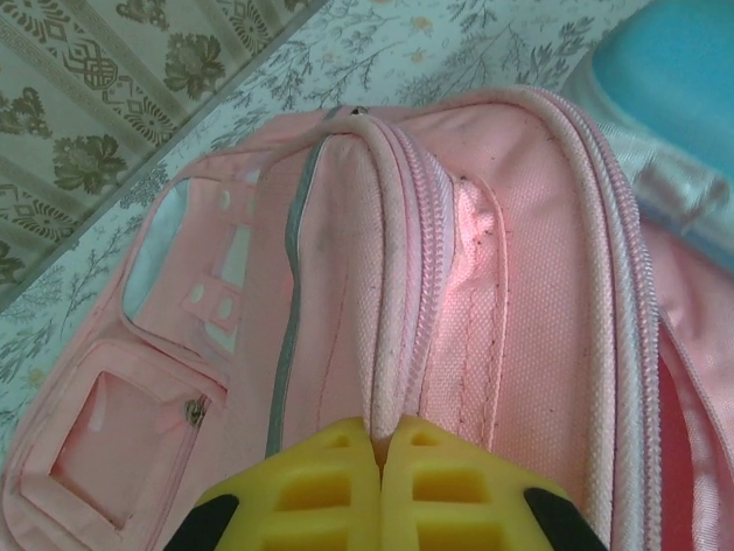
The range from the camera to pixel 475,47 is 40 centimetres.
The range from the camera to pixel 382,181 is 10 centimetres.
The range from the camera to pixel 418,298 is 10 centimetres.
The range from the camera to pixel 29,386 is 40 centimetres.
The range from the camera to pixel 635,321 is 10 centimetres.
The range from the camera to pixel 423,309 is 10 centimetres.
